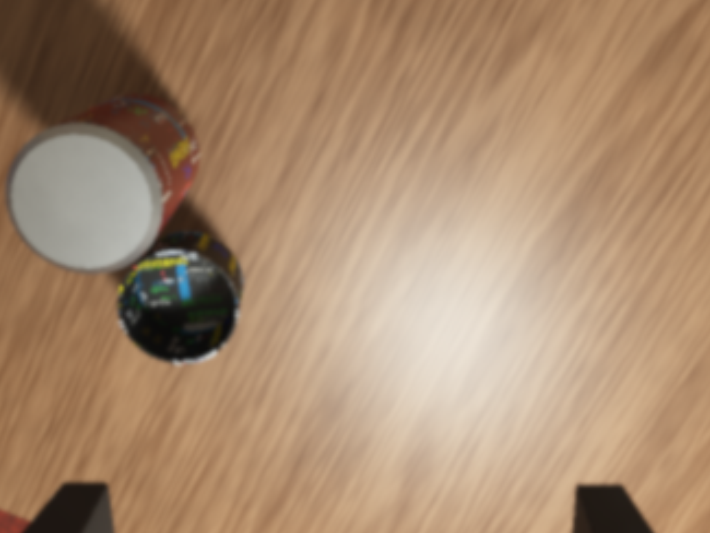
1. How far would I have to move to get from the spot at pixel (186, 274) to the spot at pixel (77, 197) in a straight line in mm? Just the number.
142
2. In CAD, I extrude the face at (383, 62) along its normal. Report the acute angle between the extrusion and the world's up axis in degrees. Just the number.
0
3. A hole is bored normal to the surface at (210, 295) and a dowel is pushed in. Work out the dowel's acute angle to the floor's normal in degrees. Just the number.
0
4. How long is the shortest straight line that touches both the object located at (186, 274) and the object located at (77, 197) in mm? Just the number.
15
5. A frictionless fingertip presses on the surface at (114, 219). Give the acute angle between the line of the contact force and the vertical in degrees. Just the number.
0
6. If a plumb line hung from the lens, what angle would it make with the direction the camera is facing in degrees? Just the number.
18
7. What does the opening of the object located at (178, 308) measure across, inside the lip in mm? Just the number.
63
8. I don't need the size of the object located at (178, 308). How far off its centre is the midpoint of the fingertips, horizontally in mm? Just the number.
119
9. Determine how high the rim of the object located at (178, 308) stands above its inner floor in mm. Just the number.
42
